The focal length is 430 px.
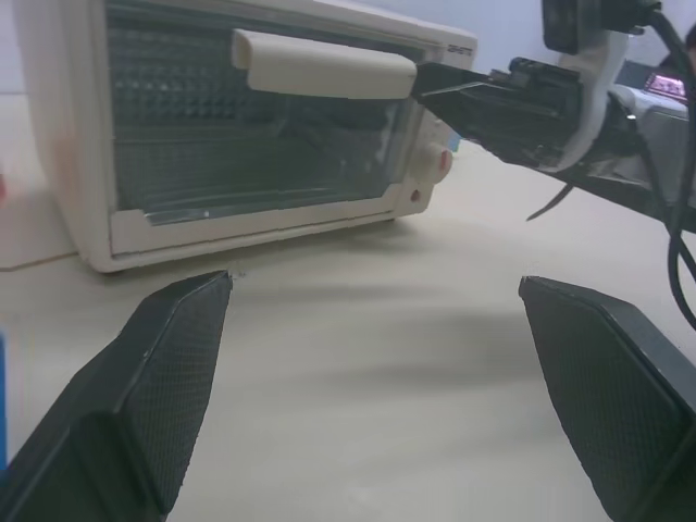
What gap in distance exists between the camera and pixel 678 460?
2.31 inches

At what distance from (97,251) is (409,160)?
0.790 feet

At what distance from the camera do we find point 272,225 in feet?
1.011

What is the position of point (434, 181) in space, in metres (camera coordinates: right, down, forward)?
(0.078, -0.074, 0.386)

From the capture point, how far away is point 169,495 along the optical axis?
67 millimetres

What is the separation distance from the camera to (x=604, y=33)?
0.220 m

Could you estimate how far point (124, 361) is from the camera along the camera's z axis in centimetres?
6.2

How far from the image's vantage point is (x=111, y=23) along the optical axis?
19.0cm

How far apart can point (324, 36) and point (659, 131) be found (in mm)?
203

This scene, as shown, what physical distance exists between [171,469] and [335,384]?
166 millimetres

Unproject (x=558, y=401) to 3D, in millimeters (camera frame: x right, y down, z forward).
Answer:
(41, 27, 84)

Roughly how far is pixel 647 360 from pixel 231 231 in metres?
0.259

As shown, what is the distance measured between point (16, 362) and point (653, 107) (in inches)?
14.34

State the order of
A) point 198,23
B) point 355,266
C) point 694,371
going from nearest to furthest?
1. point 694,371
2. point 198,23
3. point 355,266

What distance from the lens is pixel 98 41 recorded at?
19.1 centimetres

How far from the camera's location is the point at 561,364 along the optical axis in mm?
83

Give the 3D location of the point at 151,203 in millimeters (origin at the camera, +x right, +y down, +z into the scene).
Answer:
(-115, -34, 250)

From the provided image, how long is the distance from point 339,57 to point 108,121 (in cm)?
12.6

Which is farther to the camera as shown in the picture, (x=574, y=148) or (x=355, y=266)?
(x=355, y=266)

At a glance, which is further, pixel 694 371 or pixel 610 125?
pixel 610 125

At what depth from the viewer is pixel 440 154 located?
0.369 metres

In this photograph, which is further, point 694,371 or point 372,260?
point 372,260

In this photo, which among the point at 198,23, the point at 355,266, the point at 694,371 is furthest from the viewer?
the point at 355,266
